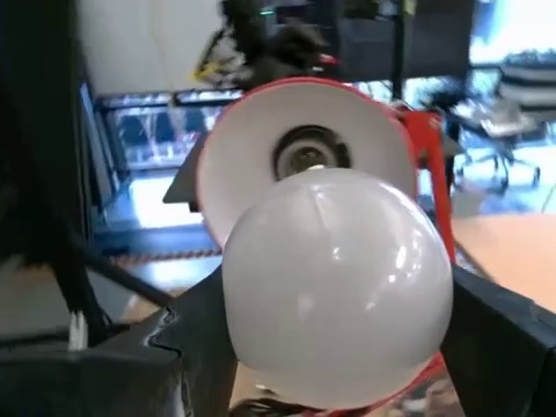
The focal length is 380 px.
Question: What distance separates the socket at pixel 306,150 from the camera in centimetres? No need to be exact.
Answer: 21 centimeters.

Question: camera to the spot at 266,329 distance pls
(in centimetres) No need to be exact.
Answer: 8 centimeters.

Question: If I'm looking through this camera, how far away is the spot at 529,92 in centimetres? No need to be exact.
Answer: 188 centimeters.

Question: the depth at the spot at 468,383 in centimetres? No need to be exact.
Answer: 8 centimeters.

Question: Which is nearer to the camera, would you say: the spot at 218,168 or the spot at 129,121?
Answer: The spot at 218,168.

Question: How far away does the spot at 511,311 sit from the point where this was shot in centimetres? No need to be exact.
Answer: 7 centimeters.

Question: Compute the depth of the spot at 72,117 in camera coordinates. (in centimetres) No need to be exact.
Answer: 258 centimeters.

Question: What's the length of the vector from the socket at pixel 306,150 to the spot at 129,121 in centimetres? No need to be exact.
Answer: 321 centimeters.

